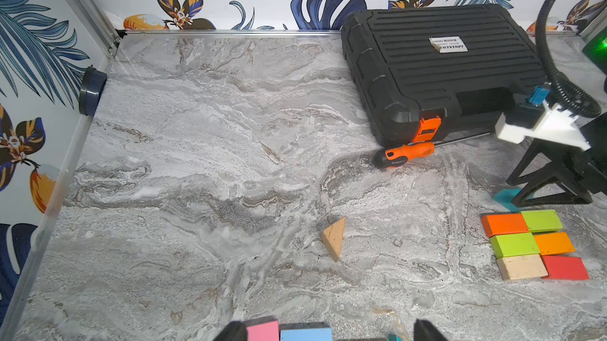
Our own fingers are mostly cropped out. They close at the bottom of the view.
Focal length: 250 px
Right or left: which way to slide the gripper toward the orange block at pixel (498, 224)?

right

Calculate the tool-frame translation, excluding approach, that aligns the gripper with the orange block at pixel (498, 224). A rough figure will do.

right by 25 cm, then down by 12 cm

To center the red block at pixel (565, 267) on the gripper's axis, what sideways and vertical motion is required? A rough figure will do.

right by 33 cm, then down by 16 cm

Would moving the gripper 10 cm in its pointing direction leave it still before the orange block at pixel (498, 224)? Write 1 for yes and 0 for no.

1

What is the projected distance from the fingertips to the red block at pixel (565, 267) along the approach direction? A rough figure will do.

21 cm

